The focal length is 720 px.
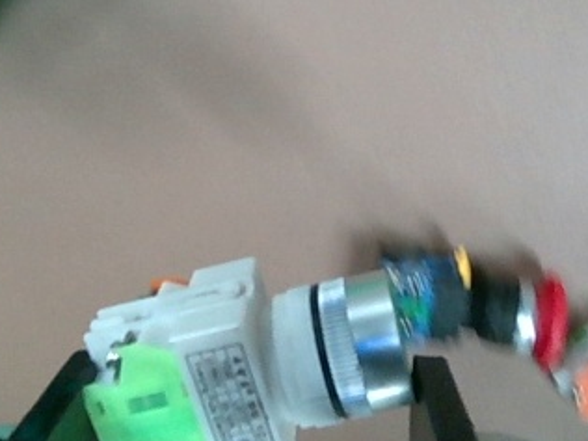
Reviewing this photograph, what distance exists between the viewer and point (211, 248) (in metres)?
0.325

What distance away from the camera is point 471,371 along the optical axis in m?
0.332

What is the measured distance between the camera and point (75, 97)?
1.015 ft

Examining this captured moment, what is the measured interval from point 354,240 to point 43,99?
14.9 cm

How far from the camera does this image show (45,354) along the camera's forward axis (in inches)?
13.77

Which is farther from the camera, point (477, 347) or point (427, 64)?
point (477, 347)

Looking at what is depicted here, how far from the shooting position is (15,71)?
1.012ft

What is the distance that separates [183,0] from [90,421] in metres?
0.195

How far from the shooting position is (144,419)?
13.7 cm

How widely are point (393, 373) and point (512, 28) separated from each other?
7.61 inches

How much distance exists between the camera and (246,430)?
0.136 metres

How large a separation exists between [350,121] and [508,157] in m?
0.068

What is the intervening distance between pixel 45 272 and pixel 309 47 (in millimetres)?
160

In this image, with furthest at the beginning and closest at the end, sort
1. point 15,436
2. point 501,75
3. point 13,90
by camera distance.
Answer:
point 13,90
point 501,75
point 15,436

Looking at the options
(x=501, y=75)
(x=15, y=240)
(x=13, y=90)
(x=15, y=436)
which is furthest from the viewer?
(x=15, y=240)

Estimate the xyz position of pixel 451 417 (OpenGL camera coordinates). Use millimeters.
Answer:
(28, -35, -133)

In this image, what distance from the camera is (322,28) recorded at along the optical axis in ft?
0.951

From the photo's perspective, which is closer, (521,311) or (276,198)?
(521,311)

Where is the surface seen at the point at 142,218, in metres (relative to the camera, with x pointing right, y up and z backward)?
(-0.067, 0.001, -0.324)

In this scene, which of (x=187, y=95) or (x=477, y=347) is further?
(x=477, y=347)

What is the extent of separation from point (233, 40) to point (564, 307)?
0.173 meters

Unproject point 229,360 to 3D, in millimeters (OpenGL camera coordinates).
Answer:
(-11, -25, -132)

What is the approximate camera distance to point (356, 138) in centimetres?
30.3
